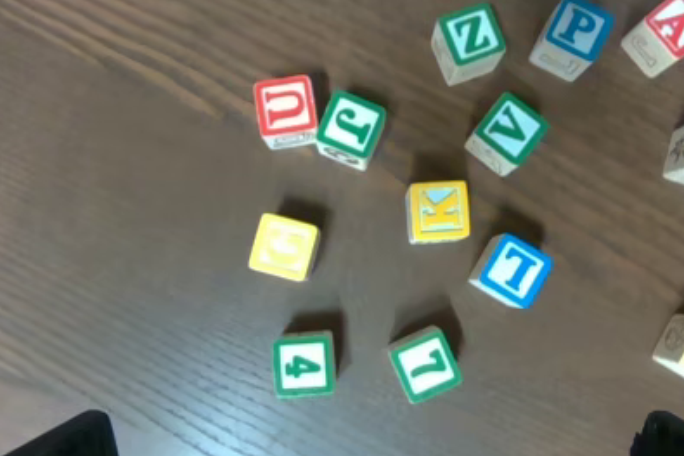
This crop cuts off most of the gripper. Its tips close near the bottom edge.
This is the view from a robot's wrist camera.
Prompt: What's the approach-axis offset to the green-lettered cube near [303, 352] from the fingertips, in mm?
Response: approx. 166 mm

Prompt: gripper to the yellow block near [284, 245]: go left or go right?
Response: left

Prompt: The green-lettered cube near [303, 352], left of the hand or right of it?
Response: left

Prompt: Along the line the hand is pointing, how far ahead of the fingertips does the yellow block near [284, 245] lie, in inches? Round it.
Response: approx. 8 in

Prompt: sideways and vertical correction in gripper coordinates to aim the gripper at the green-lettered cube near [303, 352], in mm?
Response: left by 34 mm / down by 105 mm

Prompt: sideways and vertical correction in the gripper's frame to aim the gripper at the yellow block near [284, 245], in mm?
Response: left by 45 mm / down by 57 mm

